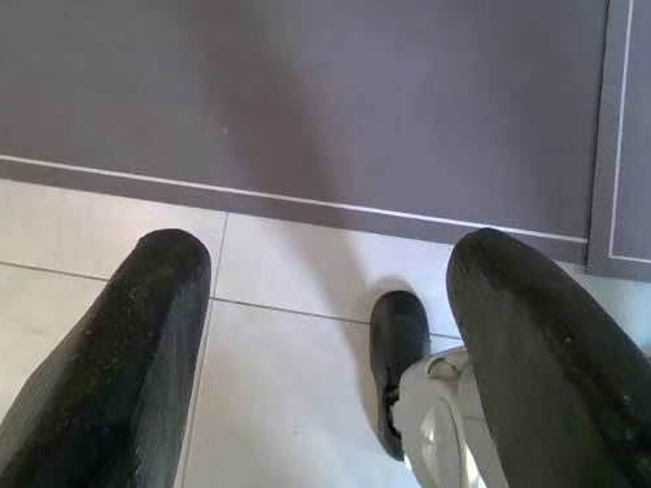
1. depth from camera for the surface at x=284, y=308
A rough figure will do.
0.62 metres, roughly.
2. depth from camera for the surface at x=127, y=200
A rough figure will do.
0.62 metres, roughly.
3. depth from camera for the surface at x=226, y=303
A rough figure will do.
0.62 metres, roughly.
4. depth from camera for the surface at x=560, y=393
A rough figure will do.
0.07 metres, roughly.
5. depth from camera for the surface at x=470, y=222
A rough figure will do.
0.62 metres, roughly.
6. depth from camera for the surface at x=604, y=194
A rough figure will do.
0.61 metres, roughly.
